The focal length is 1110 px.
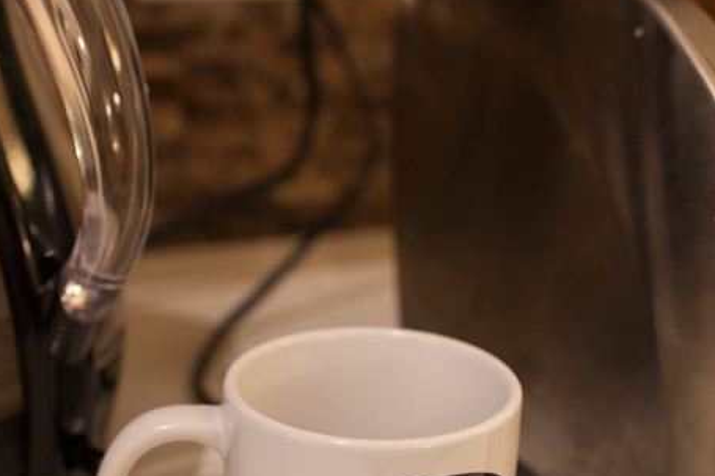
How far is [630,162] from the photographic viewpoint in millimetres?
411

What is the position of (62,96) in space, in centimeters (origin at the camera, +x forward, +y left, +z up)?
(39, 10, 5)

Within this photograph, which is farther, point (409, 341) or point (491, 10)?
point (491, 10)

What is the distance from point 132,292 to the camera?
2.54ft

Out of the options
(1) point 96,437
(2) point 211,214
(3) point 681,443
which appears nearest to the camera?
(3) point 681,443

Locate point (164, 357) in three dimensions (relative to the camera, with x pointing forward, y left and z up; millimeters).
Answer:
(662, 116, -72)

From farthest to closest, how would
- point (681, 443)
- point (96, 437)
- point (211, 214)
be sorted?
point (211, 214)
point (96, 437)
point (681, 443)

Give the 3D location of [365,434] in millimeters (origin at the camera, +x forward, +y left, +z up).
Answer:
(421, -3, -75)

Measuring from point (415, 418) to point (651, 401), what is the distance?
0.09 metres

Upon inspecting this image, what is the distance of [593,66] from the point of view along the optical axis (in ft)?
1.42

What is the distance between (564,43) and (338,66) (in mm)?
422

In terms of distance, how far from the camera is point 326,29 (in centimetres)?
81

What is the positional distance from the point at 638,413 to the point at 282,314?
349mm

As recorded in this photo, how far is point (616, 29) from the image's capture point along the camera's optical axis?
422 millimetres

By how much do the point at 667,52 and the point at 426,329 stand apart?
213 millimetres

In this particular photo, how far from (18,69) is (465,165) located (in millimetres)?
203

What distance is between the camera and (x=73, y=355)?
0.42 m

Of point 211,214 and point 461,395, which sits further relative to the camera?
point 211,214

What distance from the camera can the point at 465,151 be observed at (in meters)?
0.52

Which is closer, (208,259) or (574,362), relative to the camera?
(574,362)

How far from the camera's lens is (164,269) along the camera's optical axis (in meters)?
0.82

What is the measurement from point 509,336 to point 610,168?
100mm

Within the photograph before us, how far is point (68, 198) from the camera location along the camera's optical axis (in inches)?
17.9
